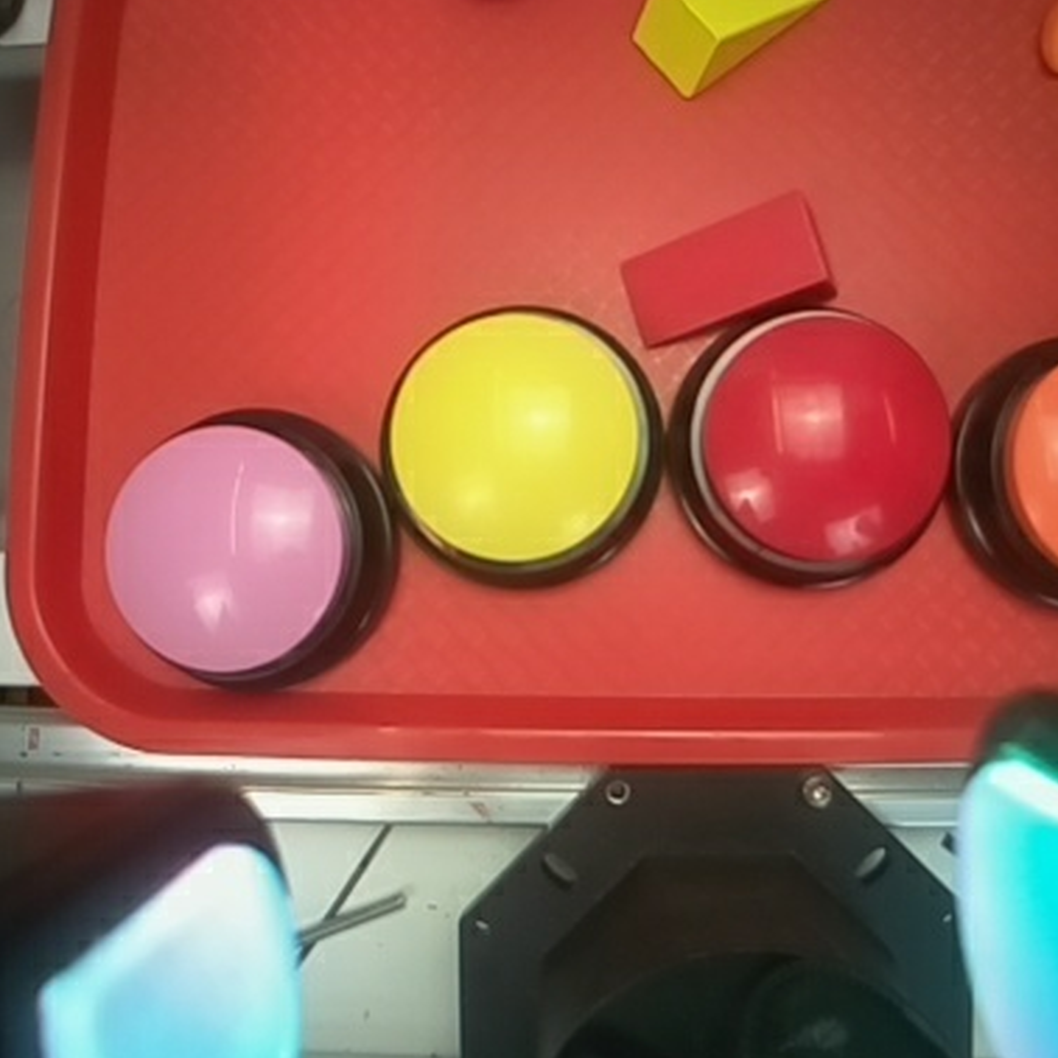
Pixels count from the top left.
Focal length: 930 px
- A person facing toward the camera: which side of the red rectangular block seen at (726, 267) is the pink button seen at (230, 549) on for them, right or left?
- Right.
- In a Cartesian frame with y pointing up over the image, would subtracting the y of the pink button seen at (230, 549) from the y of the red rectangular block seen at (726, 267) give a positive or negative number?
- Positive.
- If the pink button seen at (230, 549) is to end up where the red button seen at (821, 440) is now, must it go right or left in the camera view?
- Right.
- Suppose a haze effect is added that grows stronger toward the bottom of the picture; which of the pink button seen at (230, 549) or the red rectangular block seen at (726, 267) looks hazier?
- The pink button.
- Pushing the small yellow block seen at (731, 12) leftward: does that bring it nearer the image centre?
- Yes.
